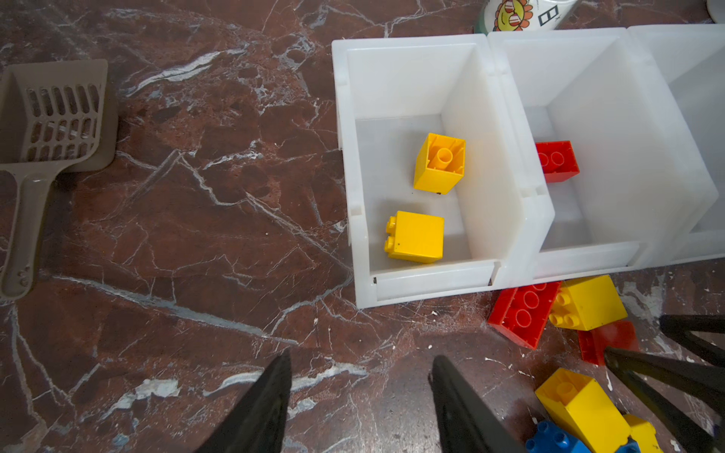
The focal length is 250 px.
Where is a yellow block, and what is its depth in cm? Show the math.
Pixel: (582, 411)
Opposite edges: (562, 429), (606, 395)
Apparent size = √((606 - 562)² + (429 - 395)²) = 56 px
True size ≈ 3.9 cm
Depth = focal length × true size / apparent size = 250 × 3.9 / 56 = 17.4 cm
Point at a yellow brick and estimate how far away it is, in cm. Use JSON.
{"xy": [643, 430], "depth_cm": 19.4}
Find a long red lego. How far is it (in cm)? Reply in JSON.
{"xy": [519, 315], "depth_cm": 20.7}
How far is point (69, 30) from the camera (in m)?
0.268
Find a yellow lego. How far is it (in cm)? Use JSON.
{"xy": [441, 156], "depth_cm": 21.7}
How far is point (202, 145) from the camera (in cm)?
24.5
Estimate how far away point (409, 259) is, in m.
0.215
